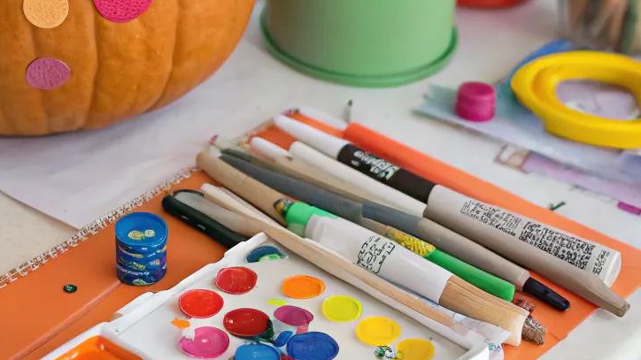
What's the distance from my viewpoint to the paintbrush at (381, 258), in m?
1.020 m
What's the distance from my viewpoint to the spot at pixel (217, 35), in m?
1.123 m
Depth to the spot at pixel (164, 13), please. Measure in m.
1.091 m
